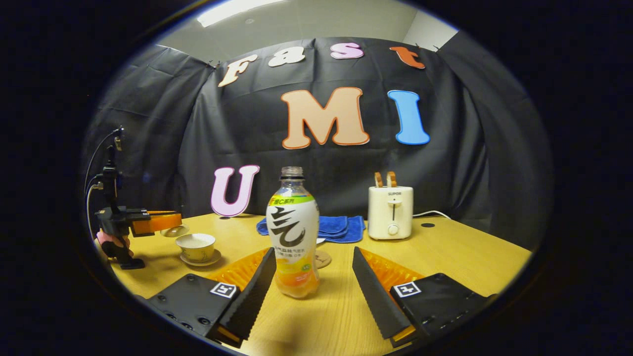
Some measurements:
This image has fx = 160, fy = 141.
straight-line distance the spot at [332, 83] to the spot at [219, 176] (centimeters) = 78.0
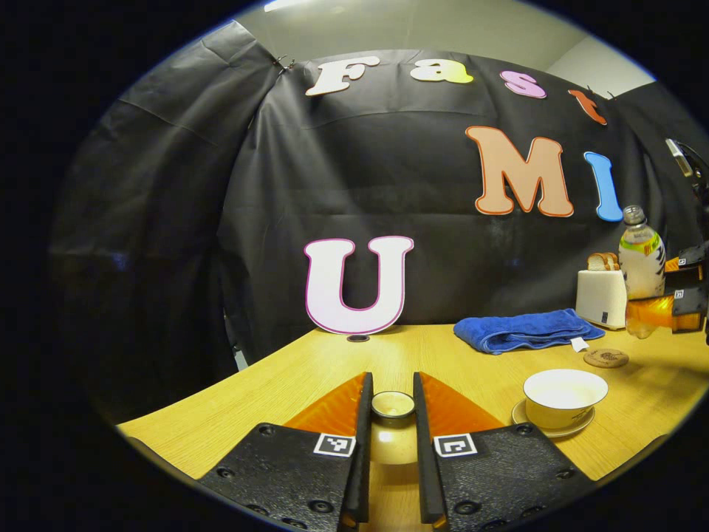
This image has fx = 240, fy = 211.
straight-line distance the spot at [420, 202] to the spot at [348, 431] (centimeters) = 59.9
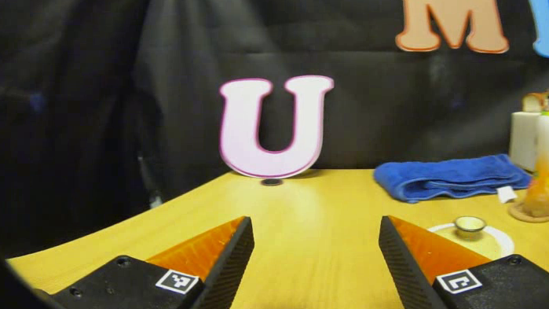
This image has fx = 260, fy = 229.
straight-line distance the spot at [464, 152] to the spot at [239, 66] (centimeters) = 65.0
